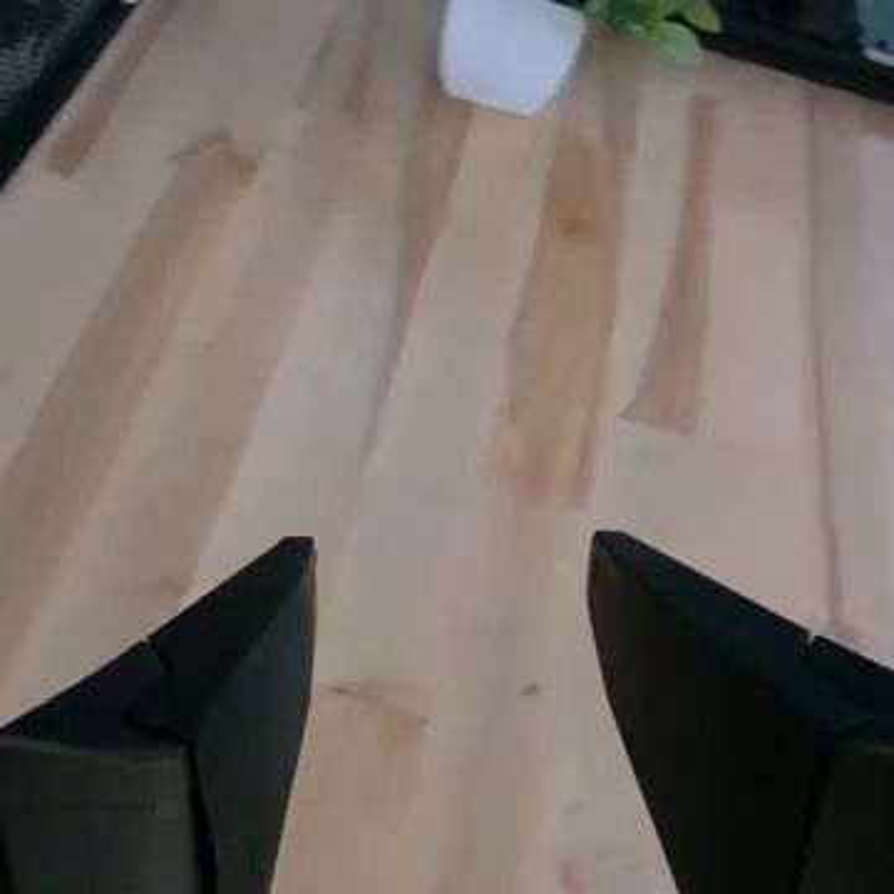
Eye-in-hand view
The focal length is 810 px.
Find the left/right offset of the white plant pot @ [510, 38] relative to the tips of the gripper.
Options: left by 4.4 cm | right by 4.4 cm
right by 4.4 cm
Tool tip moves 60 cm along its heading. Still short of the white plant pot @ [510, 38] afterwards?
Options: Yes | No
No
